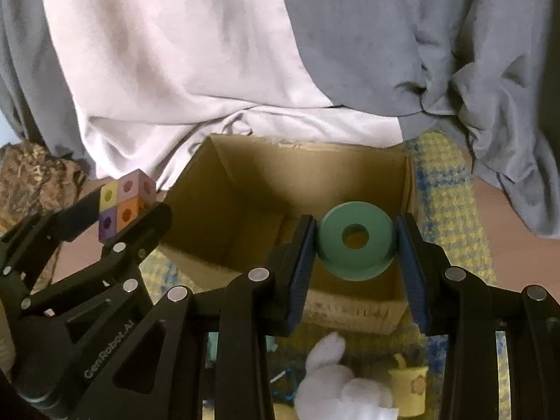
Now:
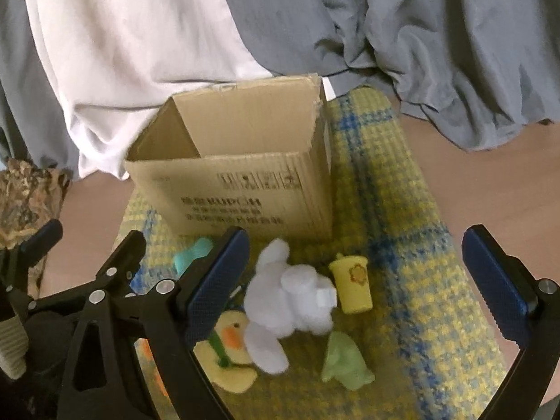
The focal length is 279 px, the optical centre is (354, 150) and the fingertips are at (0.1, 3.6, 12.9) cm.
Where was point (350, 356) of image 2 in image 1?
out of view
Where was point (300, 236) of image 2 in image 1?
[358, 331]
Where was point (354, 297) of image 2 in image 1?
[411, 407]
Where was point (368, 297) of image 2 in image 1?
[422, 404]
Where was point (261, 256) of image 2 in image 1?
[314, 351]
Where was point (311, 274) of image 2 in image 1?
[375, 392]
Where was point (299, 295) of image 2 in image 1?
[360, 410]
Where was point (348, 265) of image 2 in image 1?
[410, 377]
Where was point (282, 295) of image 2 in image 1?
[341, 408]
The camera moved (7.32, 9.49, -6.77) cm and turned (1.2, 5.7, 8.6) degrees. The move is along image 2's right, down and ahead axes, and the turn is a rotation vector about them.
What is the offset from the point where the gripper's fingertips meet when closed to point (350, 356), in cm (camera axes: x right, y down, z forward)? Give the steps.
In image 1: out of view, so can't triangulate
Depth by eye ≈ 19.2 cm
Right of the camera ≈ -0.4 cm
Down from the camera ≈ 17.8 cm
Offset = (right, down, depth) - fingertips = (-0.4, 17.8, 19.2) - (0.1, 3.6, 12.9) = (-0.5, 14.2, 6.3) cm
Would the fingertips close on that exact spot? no
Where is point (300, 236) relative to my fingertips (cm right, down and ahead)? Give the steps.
In image 1: (358, 331)
Lens distortion: too large to triangulate
Depth by eye ≈ 31.9 cm
Right of the camera ≈ -6.6 cm
Down from the camera ≈ 10.4 cm
Offset = (right, down, depth) - fingertips = (-6.6, 10.4, 31.9) - (0.1, 3.6, 12.9) = (-6.7, 6.8, 19.0) cm
Would the fingertips close on that exact spot? no
